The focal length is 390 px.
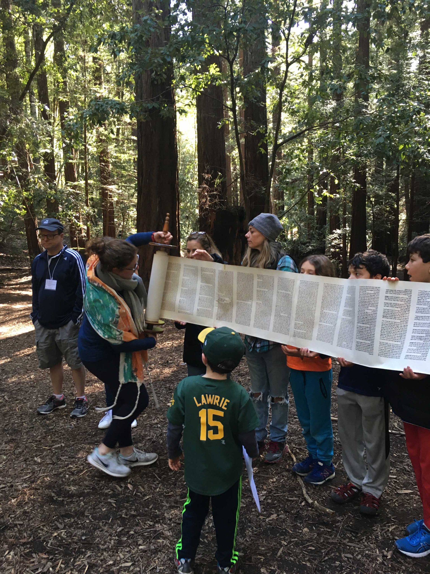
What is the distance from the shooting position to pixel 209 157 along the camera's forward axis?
9.07 metres

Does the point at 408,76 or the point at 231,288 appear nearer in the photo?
the point at 231,288

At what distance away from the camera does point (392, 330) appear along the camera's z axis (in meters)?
2.52

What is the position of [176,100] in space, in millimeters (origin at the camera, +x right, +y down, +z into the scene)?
(-836, -4035, 8414)

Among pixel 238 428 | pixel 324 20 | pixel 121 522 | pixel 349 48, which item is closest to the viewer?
pixel 238 428

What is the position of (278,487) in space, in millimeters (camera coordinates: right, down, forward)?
(513, 1620, 3150)

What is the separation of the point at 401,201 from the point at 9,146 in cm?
1636

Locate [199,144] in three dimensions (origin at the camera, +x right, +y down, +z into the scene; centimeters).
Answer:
(-37, -336, 919)

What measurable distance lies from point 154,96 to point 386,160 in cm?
447

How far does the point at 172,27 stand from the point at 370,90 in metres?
3.15

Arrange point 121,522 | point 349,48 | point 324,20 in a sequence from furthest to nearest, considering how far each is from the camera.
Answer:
point 349,48 → point 324,20 → point 121,522

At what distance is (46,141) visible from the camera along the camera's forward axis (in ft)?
38.8

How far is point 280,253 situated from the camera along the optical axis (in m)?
3.38

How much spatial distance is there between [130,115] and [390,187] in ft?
34.9

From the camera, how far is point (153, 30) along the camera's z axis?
5.33 metres

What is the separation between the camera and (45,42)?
12.4 m

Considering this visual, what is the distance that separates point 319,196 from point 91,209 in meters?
8.48

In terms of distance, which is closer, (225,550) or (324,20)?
(225,550)

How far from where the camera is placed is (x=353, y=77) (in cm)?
594

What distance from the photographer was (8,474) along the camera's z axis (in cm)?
342

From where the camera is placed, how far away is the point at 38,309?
4.46m

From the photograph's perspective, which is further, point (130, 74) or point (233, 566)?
point (130, 74)

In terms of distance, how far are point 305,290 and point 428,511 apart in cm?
161
